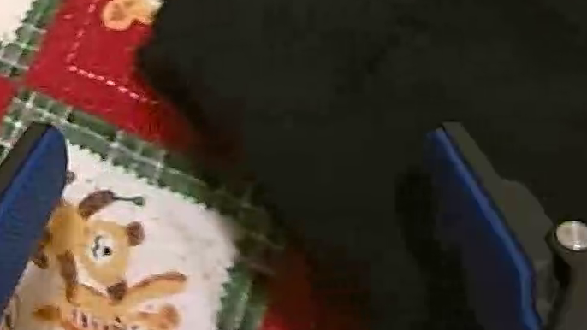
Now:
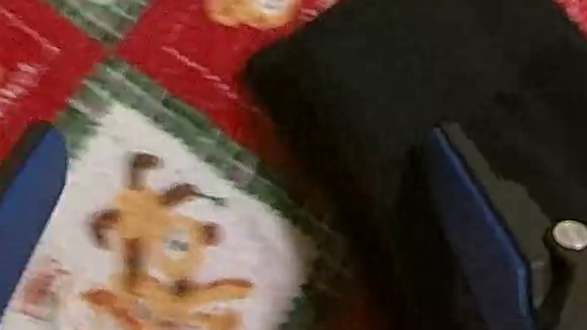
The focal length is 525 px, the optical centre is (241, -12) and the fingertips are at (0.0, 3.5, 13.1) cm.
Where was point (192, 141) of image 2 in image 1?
[98, 148]
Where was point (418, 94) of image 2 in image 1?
[304, 34]
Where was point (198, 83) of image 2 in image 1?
[98, 91]
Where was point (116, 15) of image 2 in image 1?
[20, 50]
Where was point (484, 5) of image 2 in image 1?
out of view
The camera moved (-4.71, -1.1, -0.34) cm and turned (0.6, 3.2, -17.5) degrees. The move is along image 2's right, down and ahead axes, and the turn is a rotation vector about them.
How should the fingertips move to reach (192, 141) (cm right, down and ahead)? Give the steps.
In image 1: (98, 148)
Lens distortion: significant, but it mostly cancels in the depth
Corrected for the turn = (98, 148) rotated by (-0.6, -3.2, 17.5) degrees = (22, 101)
Parallax in x = 22 - 192 = -170 px
Pixels from centre = 22 - 241 = -219 px
Depth = (focal length · move right - pixels from centre · move ahead) / parallax = (525 · (-4.71) - (-219) · (-0.34)) / (-170) = (-2472.75 - 74.46) / (-170) = -2547.21 / (-170) = 15.0 cm
Right of the camera ≈ -1.4 cm
Down from the camera ≈ 4.5 cm
From the fingertips = (right, down, depth) - fingertips = (-1.4, 4.5, 15.0) - (0.0, 3.5, 13.1) = (-1.4, 1.0, 1.9) cm
Would the fingertips close on that exact spot? no
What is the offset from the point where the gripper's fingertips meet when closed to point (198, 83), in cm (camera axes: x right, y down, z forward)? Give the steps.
In image 1: (98, 91)
Lens distortion: small
Corrected for the turn = (98, 91) rotated by (-0.6, -3.2, 17.5) degrees = (40, 45)
Parallax in x = 40 - 198 = -158 px
Pixels from centre = 40 - 241 = -201 px
Depth = (focal length · move right - pixels from centre · move ahead) / parallax = (525 · (-4.71) - (-201) · (-0.34)) / (-158) = (-2472.75 - 68.34) / (-158) = -2541.09 / (-158) = 16.1 cm
Right of the camera = (x - centre x) · depth / focal length = (198 - 241) · 16.1 / 525 = -1.3 cm
Down from the camera = (y - centre y) · depth / focal length = (83 - (-12)) · 16.1 / 525 = 2.9 cm
From the fingertips = (right, down, depth) - fingertips = (-1.3, 2.9, 16.1) - (0.0, 3.5, 13.1) = (-1.3, -0.6, 3.0) cm
Would the fingertips close on that exact spot? no
